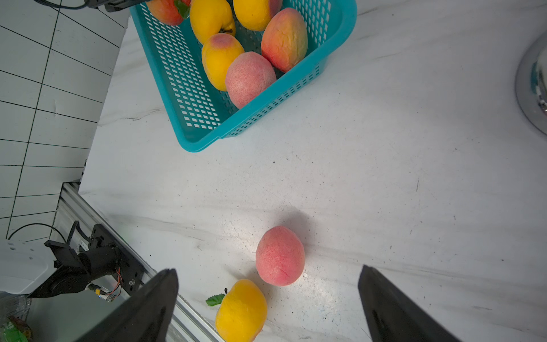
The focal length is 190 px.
Query: State whether the fingertips appear to the right or left of the yellow peach at column 223, row 48 in the image.
Result: Right
Query: Is the end effector positioned to the left of the teal perforated plastic basket at column 206, row 118?
Result: No
Query: Looking from the yellow peach at column 223, row 48 in the image, is the teal perforated plastic basket at column 206, row 118 up or down?
Result: Down
Query: If we drive the gripper forward 60 centimetres, do the fingertips go past the point where they'd be even with the teal perforated plastic basket at column 206, row 118?
Result: Yes
